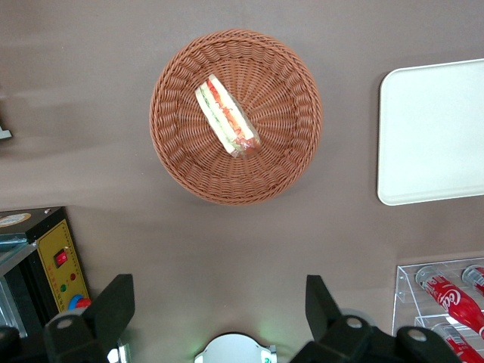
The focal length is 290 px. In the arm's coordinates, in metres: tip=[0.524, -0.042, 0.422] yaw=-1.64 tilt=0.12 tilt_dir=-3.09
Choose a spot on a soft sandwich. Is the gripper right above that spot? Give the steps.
Soft sandwich: pixel (227, 116)
Spot straight below the gripper: (232, 151)
Offset right in the image: about -0.006 m
Offset up in the image: about 0.071 m
Image right, in the arm's axes = (cos(yaw), sin(yaw)) = (cos(-1.64), sin(-1.64)) = (-0.069, -0.998)
Image up, in the arm's axes = (-sin(yaw), cos(yaw)) = (0.998, -0.069)
Move = offset right * image right + offset up * image up = -0.006 * (-0.069, -0.998) + 0.071 * (0.998, -0.069) = (0.071, 0.001) m
Target = tip + move = (0.524, -0.042) + (0.071, 0.001) = (0.595, -0.041) m
Distance to move = sqrt(0.071^2 + 0.001^2) = 0.071 m
Lined up (within 0.02 m)? 0.071 >= 0.02, so no
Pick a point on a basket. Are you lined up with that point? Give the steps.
Basket: pixel (236, 182)
Spot straight below the gripper: (232, 151)
Offset right in the image: about 0.005 m
Offset up in the image: about -0.058 m
Image right, in the arm's axes = (cos(yaw), sin(yaw)) = (cos(-1.64), sin(-1.64)) = (-0.069, -0.998)
Image up, in the arm's axes = (-sin(yaw), cos(yaw)) = (0.998, -0.069)
Move = offset right * image right + offset up * image up = 0.005 * (-0.069, -0.998) + (-0.058) * (0.998, -0.069) = (-0.058, -0.001) m
Target = tip + move = (0.524, -0.042) + (-0.058, -0.001) = (0.466, -0.043) m
Distance to move = sqrt((-0.058)^2 + (-0.001)^2) = 0.058 m
Lined up (within 0.02 m)? 0.058 >= 0.02, so no
